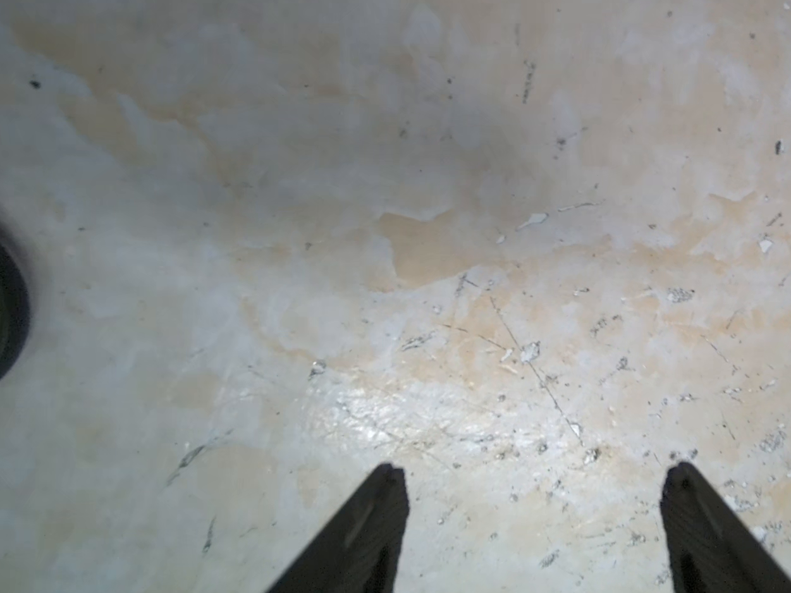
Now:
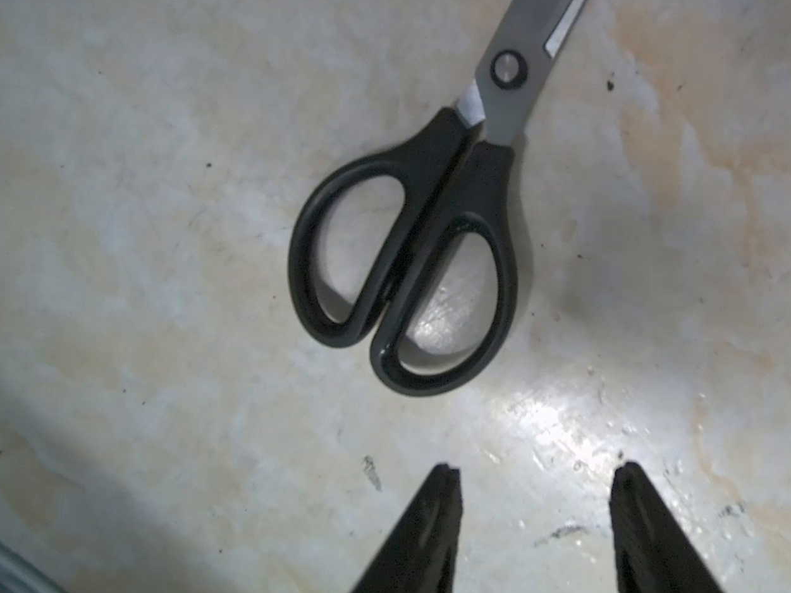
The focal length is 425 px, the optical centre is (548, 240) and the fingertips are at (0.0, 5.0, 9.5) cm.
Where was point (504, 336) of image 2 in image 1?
[24, 335]
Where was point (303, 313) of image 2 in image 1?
out of view
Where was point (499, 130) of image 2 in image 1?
out of view
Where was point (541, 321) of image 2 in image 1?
[74, 295]
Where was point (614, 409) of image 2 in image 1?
[179, 337]
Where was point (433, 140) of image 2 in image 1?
out of view
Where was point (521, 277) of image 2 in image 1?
[27, 271]
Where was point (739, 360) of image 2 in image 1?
[260, 257]
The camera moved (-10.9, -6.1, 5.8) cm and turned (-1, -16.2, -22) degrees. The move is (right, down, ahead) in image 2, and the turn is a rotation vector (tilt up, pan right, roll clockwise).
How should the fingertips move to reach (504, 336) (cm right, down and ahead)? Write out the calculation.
Match in image 1: (24, 335)
Lens distortion: small
Without the rotation = (24, 335) rotated by (1, 16.2, 22) degrees = (255, 170)
Parallax in x = 255 - 504 = -249 px
Pixels from centre = 255 - 548 = -293 px
Depth = (focal length * move right - pixels from centre * move ahead) / parallax = (425 * (-10.9) - (-293) * 5.8) / (-249) = (-4632.5 - (-1699.4)) / (-249) = -2933.1 / (-249) = 11.8 cm
Right of the camera ~ -1.2 cm
Down from the camera ~ 2.5 cm
From the fingertips = (right, down, depth) - fingertips = (-1.2, 2.5, 11.8) - (0.0, 5.0, 9.5) = (-1.2, -2.5, 2.3) cm
Between the fingers? no
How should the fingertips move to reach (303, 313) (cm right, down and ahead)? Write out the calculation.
Match in image 1: out of view, so can't triangulate
Depth by eye ~ 12.2 cm
Right of the camera = (x - centre x) * depth / focal length = (303 - 548) * 12.2 / 425 = -7.0 cm
Down from the camera = (y - centre y) * depth / focal length = (313 - 240) * 12.2 / 425 = 2.1 cm
From the fingertips = (right, down, depth) - fingertips = (-7.0, 2.1, 12.2) - (0.0, 5.0, 9.5) = (-7.0, -2.9, 2.7) cm
Between the fingers? no
